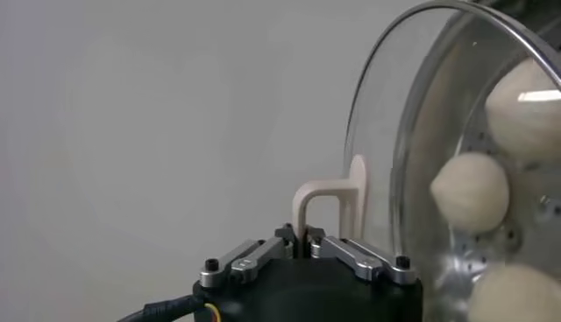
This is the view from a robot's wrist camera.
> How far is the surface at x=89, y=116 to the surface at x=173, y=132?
6.6 inches
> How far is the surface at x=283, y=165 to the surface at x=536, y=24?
16.3 inches
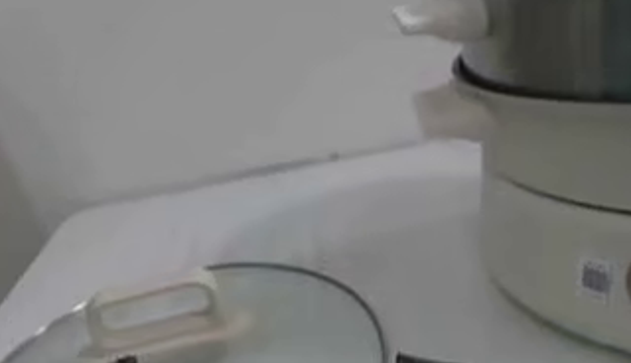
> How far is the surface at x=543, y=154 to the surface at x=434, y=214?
9.5 inches
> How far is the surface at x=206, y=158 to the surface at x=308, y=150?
4.9 inches
